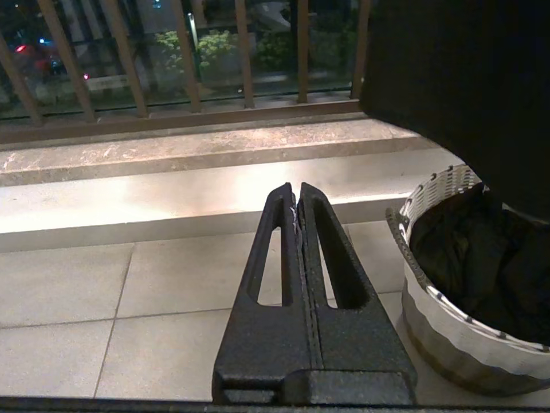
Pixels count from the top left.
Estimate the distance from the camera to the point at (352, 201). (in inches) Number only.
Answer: 37.8
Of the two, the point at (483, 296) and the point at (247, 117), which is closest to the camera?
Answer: point at (483, 296)
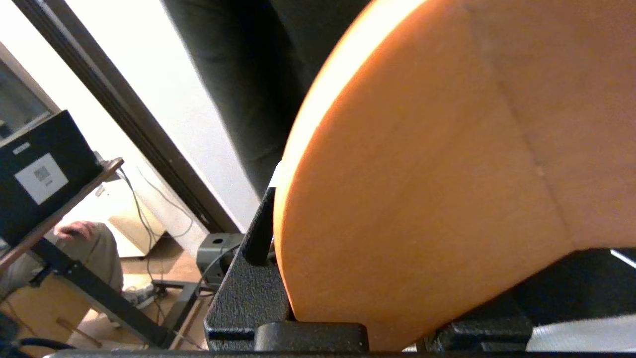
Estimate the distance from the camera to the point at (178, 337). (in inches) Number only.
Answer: 50.7
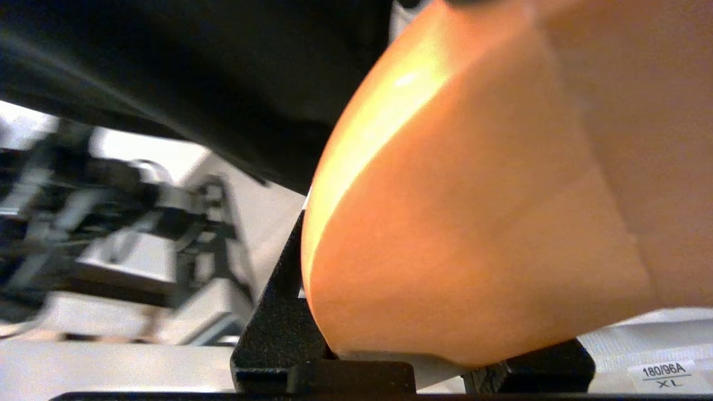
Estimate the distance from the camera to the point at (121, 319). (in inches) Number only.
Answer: 47.7
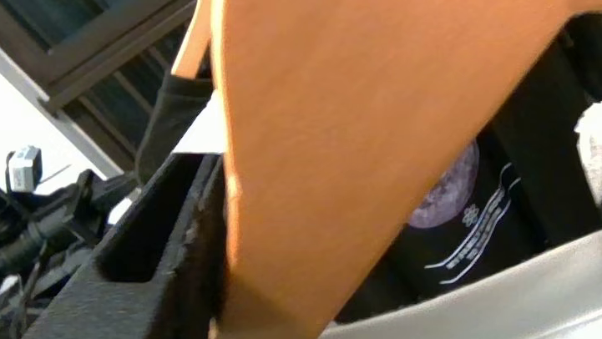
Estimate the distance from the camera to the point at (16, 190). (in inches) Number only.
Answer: 26.1
